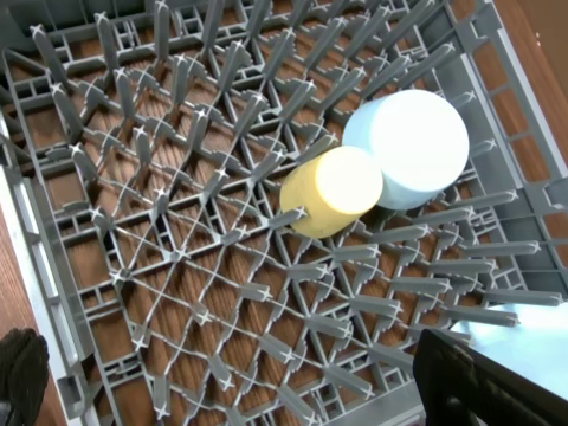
What's the straight-line gap from fingertip to the yellow cup, in m?
roughly 0.236 m

